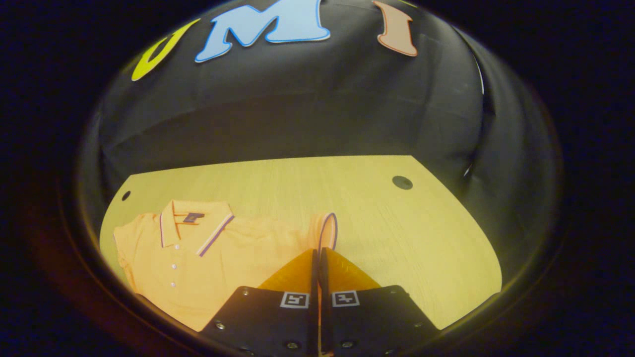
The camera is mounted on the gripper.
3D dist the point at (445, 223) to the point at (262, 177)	39.1 cm
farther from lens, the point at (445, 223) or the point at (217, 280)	the point at (445, 223)
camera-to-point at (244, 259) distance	17.3 cm
